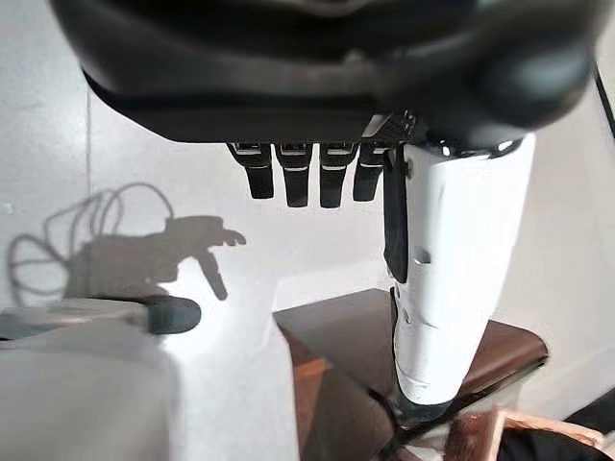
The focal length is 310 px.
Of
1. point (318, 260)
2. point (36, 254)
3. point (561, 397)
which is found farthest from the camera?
point (561, 397)

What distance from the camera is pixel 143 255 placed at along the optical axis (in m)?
0.532

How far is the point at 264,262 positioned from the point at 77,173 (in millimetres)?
346

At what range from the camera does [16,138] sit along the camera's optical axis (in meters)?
0.480

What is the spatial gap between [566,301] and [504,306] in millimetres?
312

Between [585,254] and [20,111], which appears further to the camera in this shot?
[585,254]

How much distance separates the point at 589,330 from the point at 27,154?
157.4 cm

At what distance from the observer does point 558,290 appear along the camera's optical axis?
101.1cm

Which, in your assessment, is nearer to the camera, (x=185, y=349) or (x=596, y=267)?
(x=185, y=349)

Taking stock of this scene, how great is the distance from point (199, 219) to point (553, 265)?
1097 millimetres

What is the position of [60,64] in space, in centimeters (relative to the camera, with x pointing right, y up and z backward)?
(-42.8, 27.1, -51.9)

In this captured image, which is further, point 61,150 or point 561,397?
point 561,397

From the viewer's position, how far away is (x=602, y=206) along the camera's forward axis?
3.927 ft

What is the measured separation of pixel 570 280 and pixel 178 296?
1209 millimetres

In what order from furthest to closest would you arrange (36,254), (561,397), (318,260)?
1. (561,397)
2. (318,260)
3. (36,254)

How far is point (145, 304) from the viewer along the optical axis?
523 mm

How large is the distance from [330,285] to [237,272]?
0.654 feet

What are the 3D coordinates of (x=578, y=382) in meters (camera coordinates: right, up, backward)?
(0.846, -0.505, -0.996)

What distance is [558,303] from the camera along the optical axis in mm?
1005

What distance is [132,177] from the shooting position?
541 mm

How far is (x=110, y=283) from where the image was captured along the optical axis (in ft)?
1.663

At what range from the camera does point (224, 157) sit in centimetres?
61.4

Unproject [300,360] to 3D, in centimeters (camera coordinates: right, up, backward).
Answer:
(-3.1, -26.7, -61.9)
